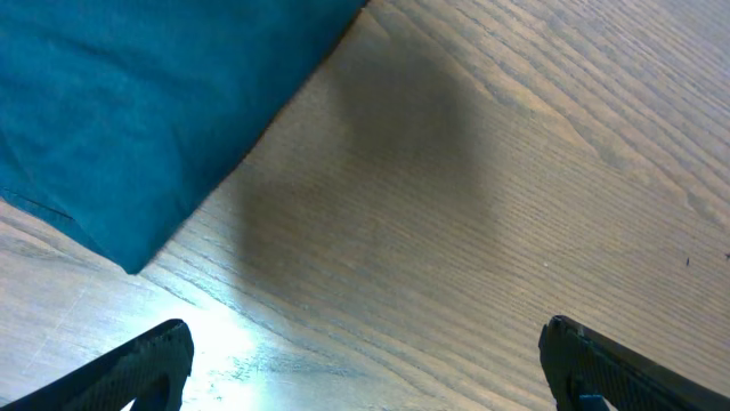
Give me the direct distance from the point at x=67, y=230 to the point at x=637, y=359. Report lengths in centimetres. Digits only. Answer: 21.2
What's the camera's distance to the point at x=699, y=195? Report lengths in centimetres. Digits only. Answer: 26.6
how far behind the point at x=194, y=87, depth-wise, is the point at x=650, y=317? Report lengths in centimetres. Digits only. Answer: 9.5
